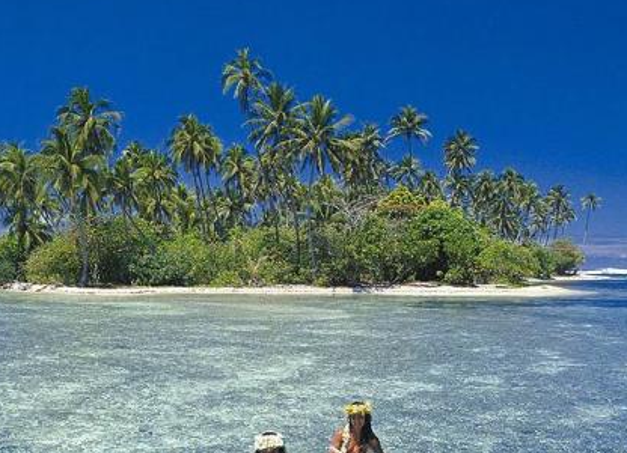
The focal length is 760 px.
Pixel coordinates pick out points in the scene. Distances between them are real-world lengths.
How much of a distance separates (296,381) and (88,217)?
1944 inches

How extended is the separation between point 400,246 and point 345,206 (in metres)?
5.92

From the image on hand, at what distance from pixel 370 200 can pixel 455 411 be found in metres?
53.7

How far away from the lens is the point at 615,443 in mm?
14566

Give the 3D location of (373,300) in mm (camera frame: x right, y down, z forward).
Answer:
(4345, 5485, 56465)

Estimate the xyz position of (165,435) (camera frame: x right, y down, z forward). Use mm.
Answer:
(-2864, 4046, 14346)

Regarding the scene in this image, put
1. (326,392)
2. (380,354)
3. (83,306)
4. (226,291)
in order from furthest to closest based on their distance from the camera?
(226,291)
(83,306)
(380,354)
(326,392)

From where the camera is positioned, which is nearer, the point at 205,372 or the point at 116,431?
the point at 116,431

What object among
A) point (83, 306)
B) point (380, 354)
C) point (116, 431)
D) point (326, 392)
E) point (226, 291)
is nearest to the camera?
point (116, 431)

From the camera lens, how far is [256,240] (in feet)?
233

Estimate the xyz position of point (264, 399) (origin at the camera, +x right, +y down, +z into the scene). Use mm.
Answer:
(-1186, 4191, 18166)

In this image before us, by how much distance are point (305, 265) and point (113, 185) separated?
61.1 ft

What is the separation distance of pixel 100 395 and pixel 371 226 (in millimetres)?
51843

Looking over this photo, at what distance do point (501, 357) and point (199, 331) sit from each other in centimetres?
1345

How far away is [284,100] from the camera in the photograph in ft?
214

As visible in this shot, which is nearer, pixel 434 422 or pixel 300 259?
pixel 434 422

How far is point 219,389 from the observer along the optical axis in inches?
767

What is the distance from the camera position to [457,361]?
25114 millimetres

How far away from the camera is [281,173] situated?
2704 inches

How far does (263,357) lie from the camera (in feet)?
83.2

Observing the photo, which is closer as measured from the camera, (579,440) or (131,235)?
(579,440)

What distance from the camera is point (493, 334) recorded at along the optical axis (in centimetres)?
3338

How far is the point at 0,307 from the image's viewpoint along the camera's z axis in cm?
4718
